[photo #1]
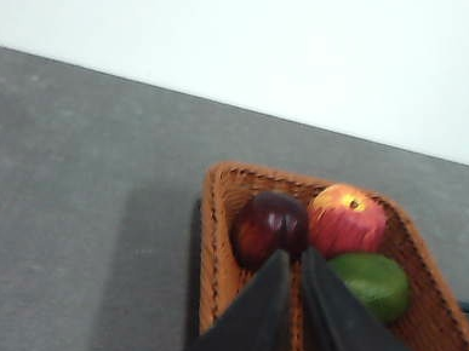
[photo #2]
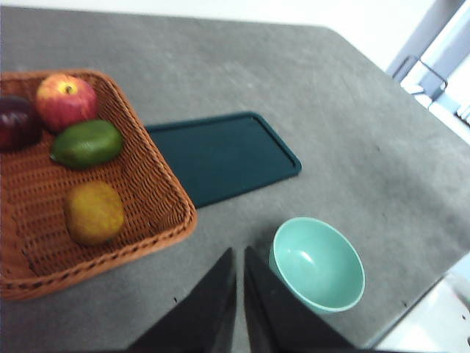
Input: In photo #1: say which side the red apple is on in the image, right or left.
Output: Right.
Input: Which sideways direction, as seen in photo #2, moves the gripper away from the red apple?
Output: Right.
